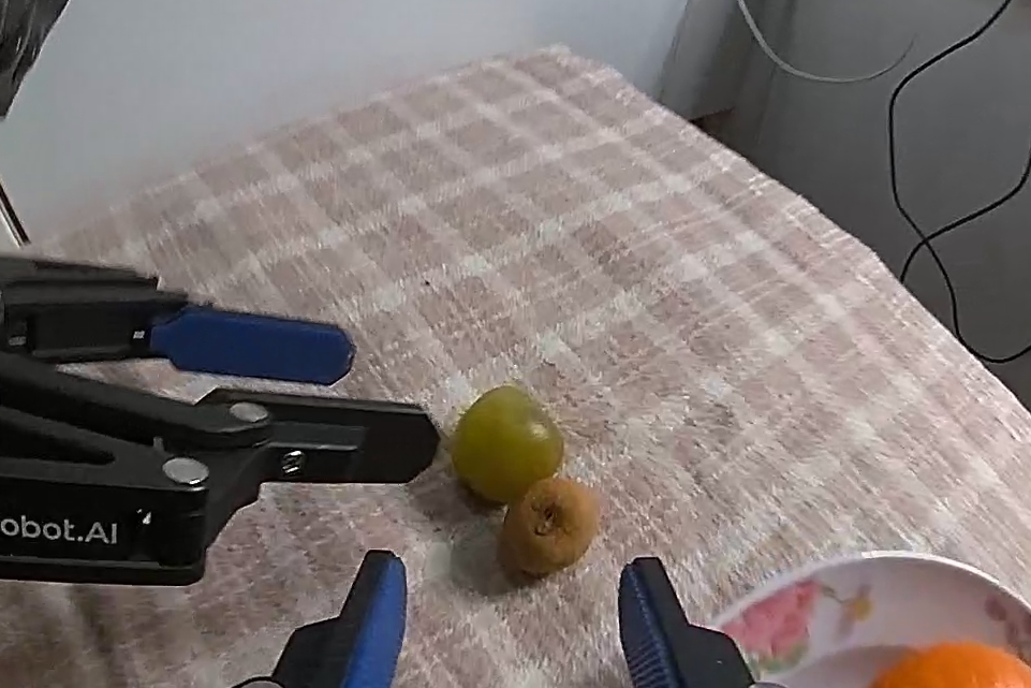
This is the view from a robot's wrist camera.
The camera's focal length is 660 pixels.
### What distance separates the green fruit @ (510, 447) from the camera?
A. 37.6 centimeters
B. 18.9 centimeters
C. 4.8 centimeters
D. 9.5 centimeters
B

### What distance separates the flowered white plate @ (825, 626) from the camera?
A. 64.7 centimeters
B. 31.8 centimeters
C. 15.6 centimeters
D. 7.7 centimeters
C

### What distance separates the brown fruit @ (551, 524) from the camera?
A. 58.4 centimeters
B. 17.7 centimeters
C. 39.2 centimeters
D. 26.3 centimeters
B

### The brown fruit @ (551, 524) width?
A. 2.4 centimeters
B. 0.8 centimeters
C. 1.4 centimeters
A

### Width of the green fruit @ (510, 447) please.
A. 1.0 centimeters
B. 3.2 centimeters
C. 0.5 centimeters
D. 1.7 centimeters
B

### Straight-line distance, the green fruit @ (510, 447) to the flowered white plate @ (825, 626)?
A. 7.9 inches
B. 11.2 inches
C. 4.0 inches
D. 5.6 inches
C

